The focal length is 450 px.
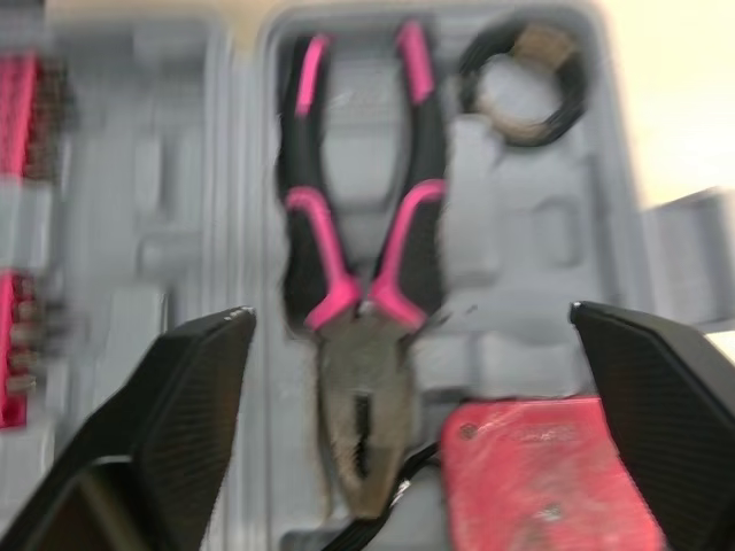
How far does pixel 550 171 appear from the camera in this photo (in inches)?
6.37

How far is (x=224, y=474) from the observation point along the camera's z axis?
0.258ft

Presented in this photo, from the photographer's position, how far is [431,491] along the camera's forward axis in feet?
0.47

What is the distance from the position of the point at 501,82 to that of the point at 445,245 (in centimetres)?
6.8

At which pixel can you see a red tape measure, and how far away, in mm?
(540, 483), 134 mm

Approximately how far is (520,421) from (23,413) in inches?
6.05

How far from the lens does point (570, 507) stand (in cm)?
13.2

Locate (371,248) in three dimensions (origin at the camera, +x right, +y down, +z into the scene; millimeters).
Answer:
(1, -9, 157)

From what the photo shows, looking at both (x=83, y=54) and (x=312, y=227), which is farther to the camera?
(x=83, y=54)

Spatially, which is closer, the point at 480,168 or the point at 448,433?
the point at 448,433

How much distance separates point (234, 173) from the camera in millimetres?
156

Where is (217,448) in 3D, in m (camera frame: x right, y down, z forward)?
(-0.025, 0.029, 0.075)

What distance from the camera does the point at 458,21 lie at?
0.17 m

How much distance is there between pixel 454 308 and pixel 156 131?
0.13 meters

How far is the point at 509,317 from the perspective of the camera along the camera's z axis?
0.15m

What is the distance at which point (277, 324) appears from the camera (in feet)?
0.49
